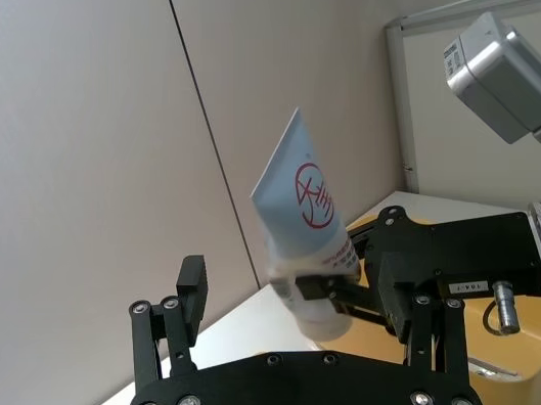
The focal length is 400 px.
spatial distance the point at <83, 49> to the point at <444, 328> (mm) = 453
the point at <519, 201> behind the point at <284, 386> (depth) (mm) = 613
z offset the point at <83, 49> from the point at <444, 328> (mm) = 300
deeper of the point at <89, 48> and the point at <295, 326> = point at <295, 326>
